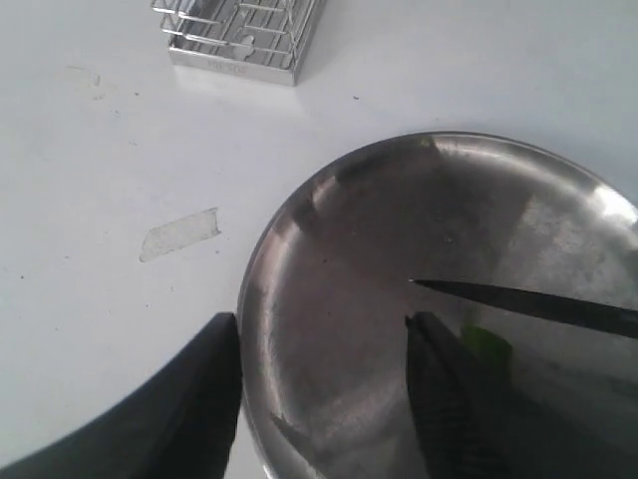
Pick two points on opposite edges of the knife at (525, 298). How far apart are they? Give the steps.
Actual span ≈ 1.5 cm
Edge pixels: (522, 314), (528, 290)
Apparent span = sqrt((528 - 522)^2 + (314 - 290)^2) = 25 px
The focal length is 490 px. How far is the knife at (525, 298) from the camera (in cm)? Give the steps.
Depth = focal length * actual span / apparent span = 490 * 1.5 / 25 = 29.4 cm
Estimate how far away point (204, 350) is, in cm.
9.5
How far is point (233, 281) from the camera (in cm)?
28.3
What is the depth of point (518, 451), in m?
0.064
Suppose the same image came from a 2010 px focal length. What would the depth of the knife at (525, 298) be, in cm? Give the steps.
Depth = focal length * actual span / apparent span = 2010 * 1.5 / 25 = 120.6 cm
